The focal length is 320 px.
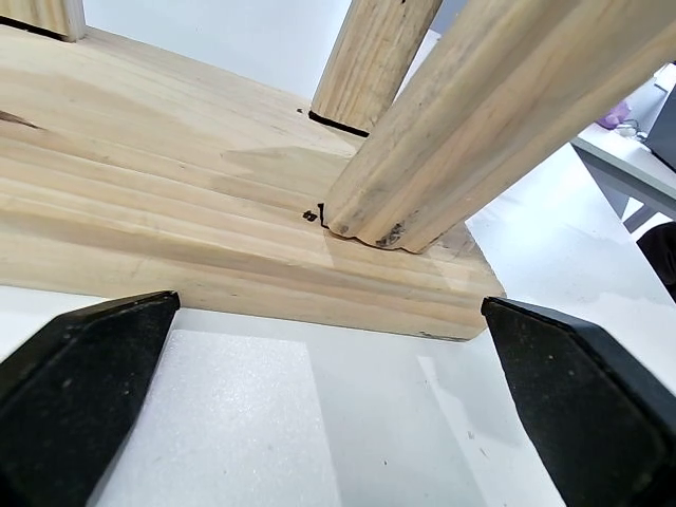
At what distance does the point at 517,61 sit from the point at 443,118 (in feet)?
0.059

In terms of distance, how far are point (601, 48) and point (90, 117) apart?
0.144m

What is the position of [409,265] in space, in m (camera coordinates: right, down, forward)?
(0.026, -0.004, 0.116)

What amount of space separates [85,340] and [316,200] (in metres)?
0.083

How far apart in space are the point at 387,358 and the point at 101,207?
0.325ft

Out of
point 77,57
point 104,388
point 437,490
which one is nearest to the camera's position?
point 104,388

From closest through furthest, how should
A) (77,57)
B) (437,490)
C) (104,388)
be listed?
(104,388) → (437,490) → (77,57)

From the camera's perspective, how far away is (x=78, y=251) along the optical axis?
0.085 metres

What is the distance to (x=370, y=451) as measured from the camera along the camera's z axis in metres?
0.094

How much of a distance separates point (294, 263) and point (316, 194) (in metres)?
0.039

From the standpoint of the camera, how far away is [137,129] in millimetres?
112

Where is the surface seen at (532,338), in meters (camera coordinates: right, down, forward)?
(0.046, 0.015, 0.076)

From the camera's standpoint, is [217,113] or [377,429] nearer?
[377,429]

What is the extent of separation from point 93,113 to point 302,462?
0.131 m

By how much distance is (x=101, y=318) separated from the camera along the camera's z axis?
6.8 cm

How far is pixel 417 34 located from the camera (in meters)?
0.157

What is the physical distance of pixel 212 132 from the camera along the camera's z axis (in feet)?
0.420

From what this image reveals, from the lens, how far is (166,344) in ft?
0.307

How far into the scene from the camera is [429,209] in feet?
0.339

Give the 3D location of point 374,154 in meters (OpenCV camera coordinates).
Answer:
(0.011, -0.036, 0.095)

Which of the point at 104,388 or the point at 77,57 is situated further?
the point at 77,57

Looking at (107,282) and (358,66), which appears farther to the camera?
(358,66)

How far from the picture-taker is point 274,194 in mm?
114
